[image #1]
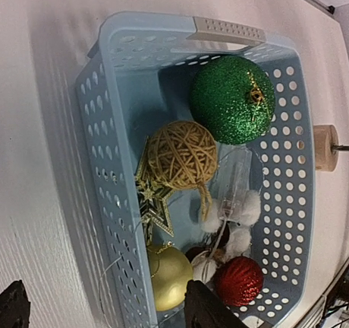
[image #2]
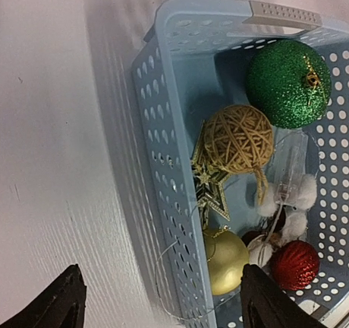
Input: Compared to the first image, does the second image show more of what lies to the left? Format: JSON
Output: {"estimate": "yes"}
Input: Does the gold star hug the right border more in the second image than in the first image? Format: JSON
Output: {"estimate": "yes"}
